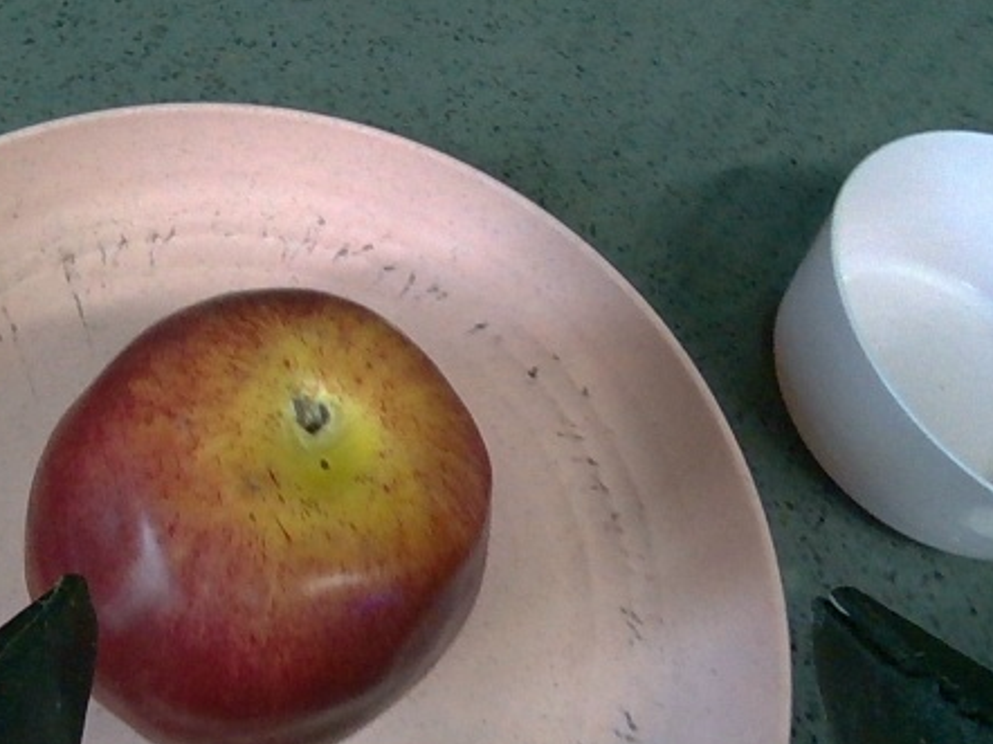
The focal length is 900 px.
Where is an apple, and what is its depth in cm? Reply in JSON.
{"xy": [263, 491], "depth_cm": 12.5}
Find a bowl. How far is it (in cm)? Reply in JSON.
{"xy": [933, 311], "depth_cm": 26.5}
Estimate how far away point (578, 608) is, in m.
0.20
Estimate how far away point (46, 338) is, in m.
0.21
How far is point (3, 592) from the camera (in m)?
0.18
